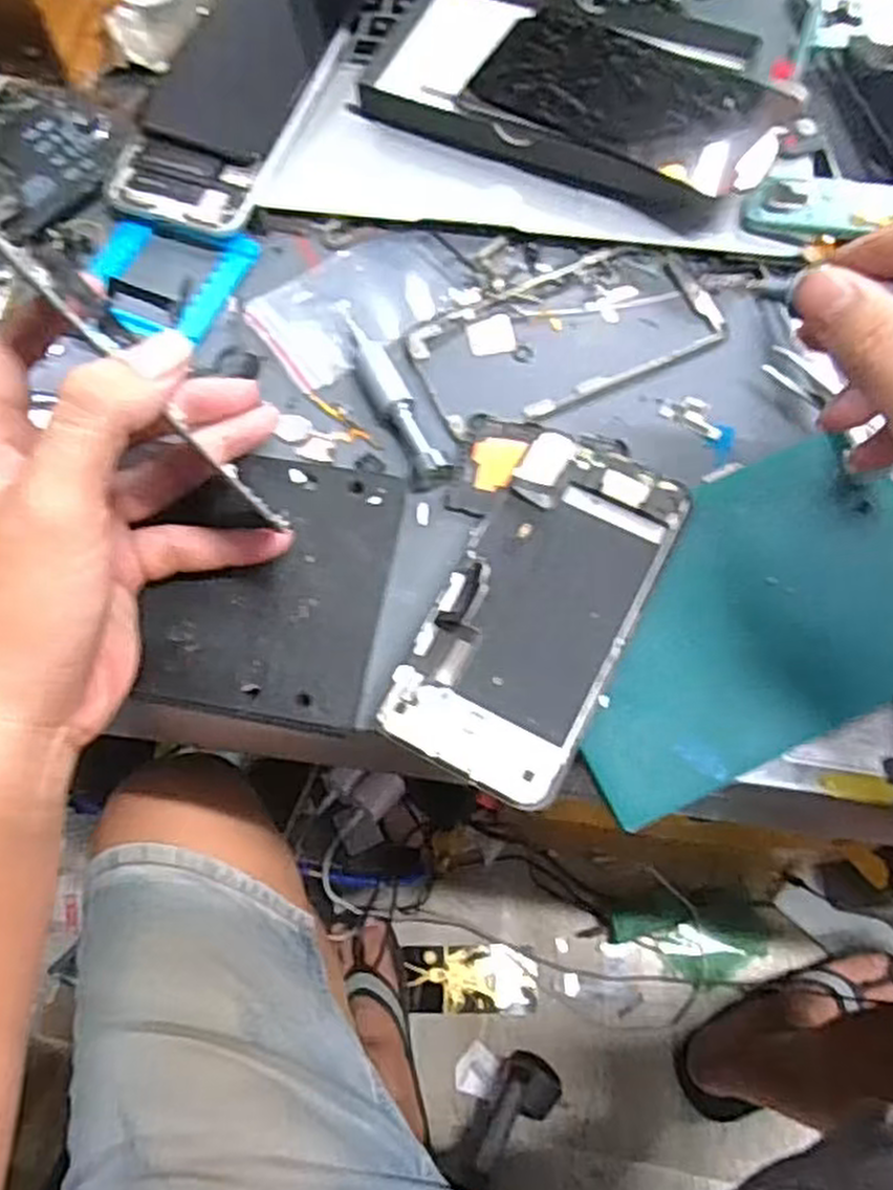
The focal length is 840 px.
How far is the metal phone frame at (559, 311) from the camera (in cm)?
38.8
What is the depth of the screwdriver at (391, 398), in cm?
37.2
